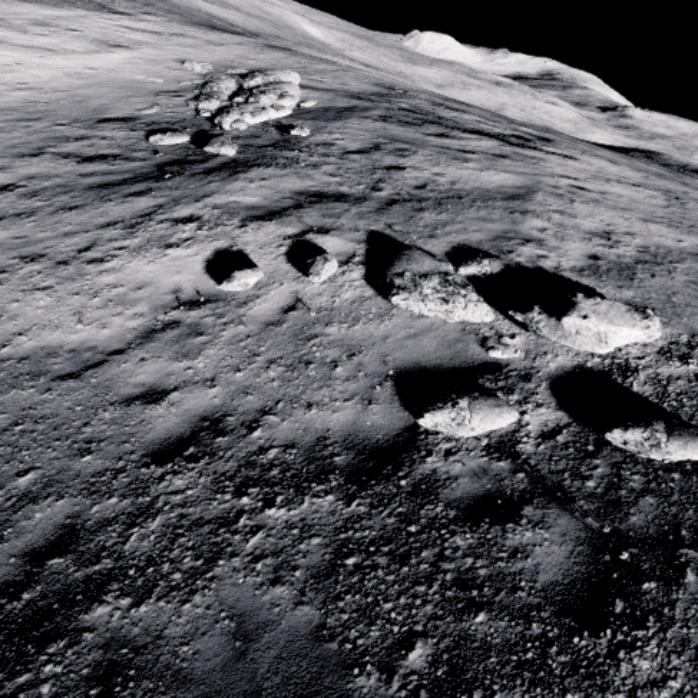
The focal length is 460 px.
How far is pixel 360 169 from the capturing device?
1114 centimetres

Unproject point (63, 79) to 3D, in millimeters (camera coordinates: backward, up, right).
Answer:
(-15787, 9416, -9975)

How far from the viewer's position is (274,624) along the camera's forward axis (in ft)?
12.1

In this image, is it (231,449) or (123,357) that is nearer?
(231,449)

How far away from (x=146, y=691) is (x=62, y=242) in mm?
7796

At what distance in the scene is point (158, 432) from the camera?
5323mm

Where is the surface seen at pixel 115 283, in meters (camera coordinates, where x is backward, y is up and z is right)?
(-7.53, 1.10, -3.89)

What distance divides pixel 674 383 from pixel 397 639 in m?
4.94

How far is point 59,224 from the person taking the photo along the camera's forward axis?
894 centimetres

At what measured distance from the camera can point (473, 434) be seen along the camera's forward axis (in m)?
5.17

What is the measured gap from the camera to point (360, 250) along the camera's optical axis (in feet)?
26.3

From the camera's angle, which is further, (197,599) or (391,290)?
(391,290)

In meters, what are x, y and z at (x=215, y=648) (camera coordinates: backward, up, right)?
(-3.55, -2.33, -1.04)

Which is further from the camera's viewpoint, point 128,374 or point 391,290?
point 391,290

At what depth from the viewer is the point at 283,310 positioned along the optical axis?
7.04 m

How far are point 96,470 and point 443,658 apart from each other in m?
3.86

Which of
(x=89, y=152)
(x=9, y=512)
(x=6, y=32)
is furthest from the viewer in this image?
(x=6, y=32)

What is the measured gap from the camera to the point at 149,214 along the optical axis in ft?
29.3

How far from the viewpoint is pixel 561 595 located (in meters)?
3.84

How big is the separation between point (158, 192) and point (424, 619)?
9396 mm

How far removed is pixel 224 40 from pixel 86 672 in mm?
26546

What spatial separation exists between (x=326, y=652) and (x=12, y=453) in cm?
413

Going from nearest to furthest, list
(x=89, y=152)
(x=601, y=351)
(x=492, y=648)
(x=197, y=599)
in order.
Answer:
(x=492, y=648)
(x=197, y=599)
(x=601, y=351)
(x=89, y=152)
